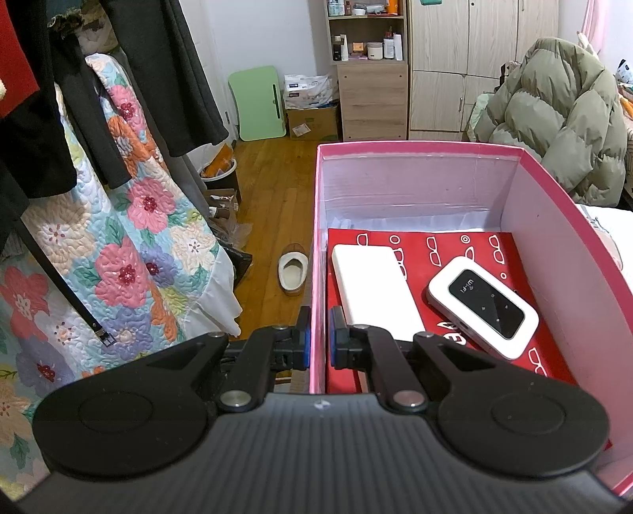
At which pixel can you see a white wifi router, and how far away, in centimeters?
(482,306), 20.2 centimeters

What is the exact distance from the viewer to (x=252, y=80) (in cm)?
188.9

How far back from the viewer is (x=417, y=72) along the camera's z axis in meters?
1.535

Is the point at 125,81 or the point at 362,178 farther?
the point at 125,81

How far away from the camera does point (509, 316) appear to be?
19.4 centimetres

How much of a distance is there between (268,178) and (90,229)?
4.484ft

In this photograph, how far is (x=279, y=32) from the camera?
164.9cm

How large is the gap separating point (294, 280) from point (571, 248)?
104.3 centimetres

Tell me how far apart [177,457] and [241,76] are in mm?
2309

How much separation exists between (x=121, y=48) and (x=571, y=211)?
2.937 feet

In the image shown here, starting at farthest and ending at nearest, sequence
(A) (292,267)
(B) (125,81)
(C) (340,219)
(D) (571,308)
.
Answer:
(A) (292,267) > (B) (125,81) > (C) (340,219) > (D) (571,308)

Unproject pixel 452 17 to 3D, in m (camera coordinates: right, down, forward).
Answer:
(0.781, -1.367, 1.228)

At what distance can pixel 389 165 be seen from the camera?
9.70 inches

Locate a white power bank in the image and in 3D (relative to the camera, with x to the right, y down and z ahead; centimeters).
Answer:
(374,290), at (3.8, 3.0, 20.6)

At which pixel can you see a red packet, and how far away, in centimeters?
[466,247], 26.3 centimeters

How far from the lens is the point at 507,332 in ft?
0.609

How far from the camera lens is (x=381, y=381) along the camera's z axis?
0.219 ft

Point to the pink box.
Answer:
(319, 245)

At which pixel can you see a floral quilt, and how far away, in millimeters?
(119,256), 518 millimeters

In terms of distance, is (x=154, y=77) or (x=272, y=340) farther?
(x=154, y=77)

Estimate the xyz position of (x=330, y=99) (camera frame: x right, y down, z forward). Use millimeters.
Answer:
(65, -1003, 1840)

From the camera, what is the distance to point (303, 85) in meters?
1.758
